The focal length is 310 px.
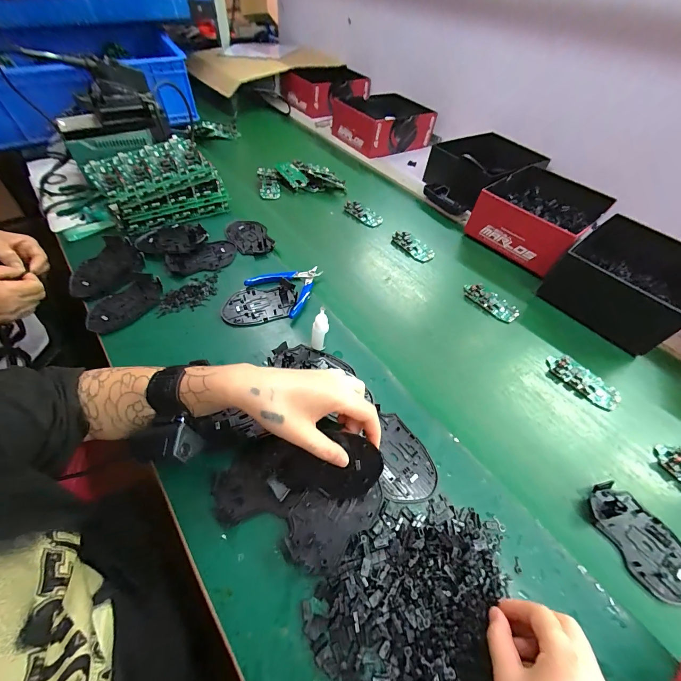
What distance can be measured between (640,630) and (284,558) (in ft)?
1.094

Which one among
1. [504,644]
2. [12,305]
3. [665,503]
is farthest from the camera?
[12,305]

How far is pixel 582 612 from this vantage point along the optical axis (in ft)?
0.940

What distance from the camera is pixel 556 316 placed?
54.0 centimetres

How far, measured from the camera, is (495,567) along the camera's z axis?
29.8 centimetres

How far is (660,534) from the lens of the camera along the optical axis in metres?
0.335

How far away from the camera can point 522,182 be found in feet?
2.303

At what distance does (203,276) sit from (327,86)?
80.4 cm

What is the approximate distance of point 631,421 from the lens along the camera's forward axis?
1.383ft

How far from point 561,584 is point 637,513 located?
0.136 meters

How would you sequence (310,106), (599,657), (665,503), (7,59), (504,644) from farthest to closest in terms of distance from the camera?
(310,106)
(7,59)
(665,503)
(599,657)
(504,644)

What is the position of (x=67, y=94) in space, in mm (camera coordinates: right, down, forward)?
(-581, -523, 655)

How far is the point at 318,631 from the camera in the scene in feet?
0.875

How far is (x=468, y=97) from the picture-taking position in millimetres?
1340

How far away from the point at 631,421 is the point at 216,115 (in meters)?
1.387

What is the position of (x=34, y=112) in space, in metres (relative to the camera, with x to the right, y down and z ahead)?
(-0.668, -0.498, 0.673)

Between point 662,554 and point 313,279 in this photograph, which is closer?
point 662,554

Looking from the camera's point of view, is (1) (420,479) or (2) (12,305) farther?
(2) (12,305)

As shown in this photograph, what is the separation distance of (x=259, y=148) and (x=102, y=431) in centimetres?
90.4

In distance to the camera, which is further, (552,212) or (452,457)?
(552,212)

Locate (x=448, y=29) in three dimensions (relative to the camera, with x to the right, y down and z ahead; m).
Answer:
(0.370, -1.068, 1.058)

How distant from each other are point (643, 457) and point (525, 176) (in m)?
0.605

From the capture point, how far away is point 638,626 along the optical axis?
0.927ft
